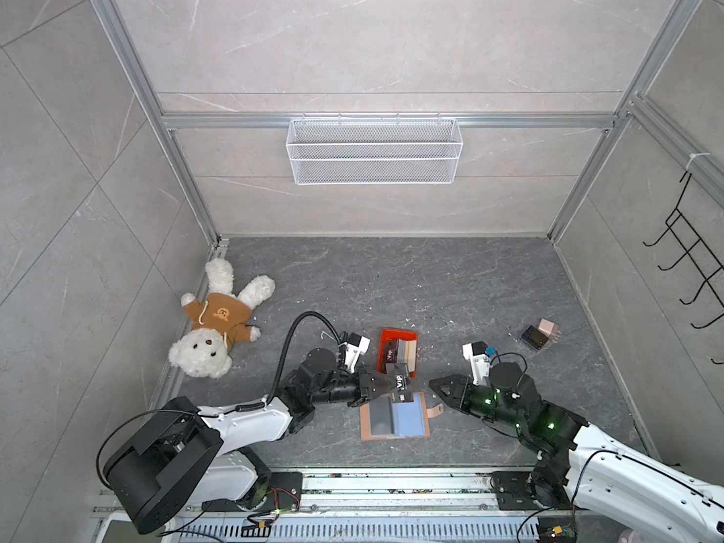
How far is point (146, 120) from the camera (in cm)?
90.5
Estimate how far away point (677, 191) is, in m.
0.771
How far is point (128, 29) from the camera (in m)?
0.787
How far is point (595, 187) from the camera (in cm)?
107.8
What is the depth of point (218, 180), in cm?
109.3
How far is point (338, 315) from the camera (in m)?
1.033
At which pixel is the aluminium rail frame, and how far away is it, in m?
(353, 505), 0.742 m
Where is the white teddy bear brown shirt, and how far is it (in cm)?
(221, 318), 93.2 cm
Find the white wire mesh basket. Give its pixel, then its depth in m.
(320, 155), 0.903 m
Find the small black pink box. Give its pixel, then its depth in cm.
(537, 336), 96.7 cm
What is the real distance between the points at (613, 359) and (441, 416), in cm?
54.2
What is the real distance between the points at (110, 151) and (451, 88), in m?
0.802
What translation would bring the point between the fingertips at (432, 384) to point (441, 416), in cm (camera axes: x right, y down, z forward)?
3.3, 9.5, 5.9
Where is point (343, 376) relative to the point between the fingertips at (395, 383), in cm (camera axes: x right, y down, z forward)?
-11.1, -3.0, -5.1
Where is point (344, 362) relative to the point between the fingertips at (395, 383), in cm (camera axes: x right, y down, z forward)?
-10.9, -5.5, -3.6
